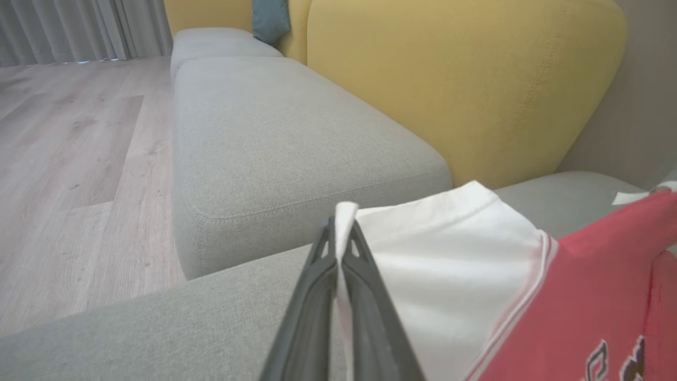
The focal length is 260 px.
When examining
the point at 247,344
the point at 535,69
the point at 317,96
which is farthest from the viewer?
the point at 317,96

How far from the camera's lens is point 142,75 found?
2071mm

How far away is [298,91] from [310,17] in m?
0.641

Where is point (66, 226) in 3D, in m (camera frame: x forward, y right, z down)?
(0.759, -0.840, 0.078)

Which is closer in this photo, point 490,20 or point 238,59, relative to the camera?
point 490,20

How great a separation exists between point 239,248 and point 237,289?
0.468 feet

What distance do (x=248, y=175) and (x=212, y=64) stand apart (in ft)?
2.637

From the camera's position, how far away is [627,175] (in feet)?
1.869

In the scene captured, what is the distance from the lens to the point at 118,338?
21.0cm

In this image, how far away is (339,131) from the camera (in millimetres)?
561

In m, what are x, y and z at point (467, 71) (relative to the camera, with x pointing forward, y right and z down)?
(0.539, 0.272, -0.276)

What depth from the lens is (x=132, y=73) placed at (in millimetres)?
2116

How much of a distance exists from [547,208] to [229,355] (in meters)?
0.459

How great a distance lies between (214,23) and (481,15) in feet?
7.418

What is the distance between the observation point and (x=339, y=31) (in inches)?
37.91

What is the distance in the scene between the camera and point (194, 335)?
213 mm

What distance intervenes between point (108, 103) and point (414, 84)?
1880 millimetres

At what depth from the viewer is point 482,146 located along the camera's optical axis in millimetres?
554

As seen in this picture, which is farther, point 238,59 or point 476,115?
point 238,59

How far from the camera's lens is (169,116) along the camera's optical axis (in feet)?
4.812

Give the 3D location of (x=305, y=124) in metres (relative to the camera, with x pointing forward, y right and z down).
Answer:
(0.574, -0.073, -0.171)

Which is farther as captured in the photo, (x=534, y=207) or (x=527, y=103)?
(x=527, y=103)

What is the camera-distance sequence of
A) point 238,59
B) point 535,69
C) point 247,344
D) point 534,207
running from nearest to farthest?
point 247,344 < point 534,207 < point 535,69 < point 238,59
